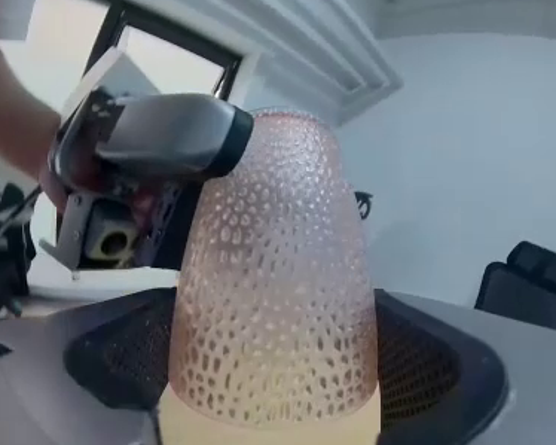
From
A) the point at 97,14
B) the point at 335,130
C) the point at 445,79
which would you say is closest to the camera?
the point at 97,14

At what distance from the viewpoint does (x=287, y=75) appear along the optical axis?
1401 mm

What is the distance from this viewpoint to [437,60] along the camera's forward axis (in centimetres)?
119.9

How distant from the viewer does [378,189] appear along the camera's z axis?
1605mm

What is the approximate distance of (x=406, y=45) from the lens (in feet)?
4.46

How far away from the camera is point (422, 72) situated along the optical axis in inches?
50.94

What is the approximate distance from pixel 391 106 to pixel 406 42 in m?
0.61

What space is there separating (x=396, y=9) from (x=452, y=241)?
205.2 cm

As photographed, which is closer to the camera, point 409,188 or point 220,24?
point 220,24

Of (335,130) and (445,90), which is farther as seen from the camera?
(335,130)

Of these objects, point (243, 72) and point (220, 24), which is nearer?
point (220, 24)

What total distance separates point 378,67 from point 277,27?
792 mm

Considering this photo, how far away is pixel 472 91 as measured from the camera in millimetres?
1065

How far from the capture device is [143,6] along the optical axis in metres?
0.85

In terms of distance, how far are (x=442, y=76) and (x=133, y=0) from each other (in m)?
2.13

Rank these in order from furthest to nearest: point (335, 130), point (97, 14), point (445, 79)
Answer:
point (335, 130)
point (445, 79)
point (97, 14)

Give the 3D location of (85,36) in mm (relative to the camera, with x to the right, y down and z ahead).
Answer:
(-1162, -1052, 795)

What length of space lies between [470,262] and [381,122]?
1.18 m

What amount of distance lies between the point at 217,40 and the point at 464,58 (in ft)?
5.76

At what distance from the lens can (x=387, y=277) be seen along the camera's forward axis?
1.54m

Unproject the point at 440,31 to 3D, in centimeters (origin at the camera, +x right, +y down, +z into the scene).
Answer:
(129.5, -140.3, 113.8)

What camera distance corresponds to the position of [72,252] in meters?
0.11

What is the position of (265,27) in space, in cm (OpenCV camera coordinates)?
(-7.7, -125.3, 113.0)
